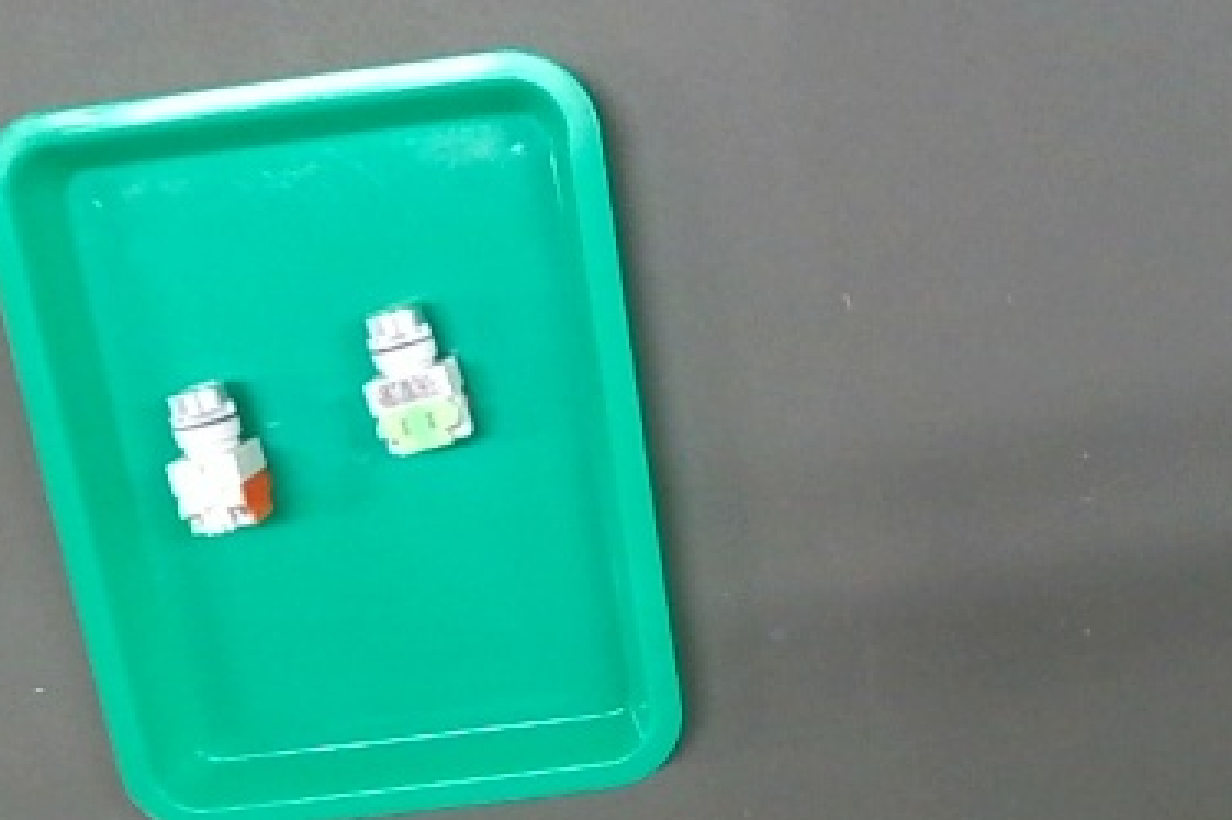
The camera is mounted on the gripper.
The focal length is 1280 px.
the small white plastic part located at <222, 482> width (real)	1.5 inches
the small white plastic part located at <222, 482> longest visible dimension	2.5 inches
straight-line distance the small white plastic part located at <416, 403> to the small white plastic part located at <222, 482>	3.6 inches
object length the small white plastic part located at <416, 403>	2.5 inches
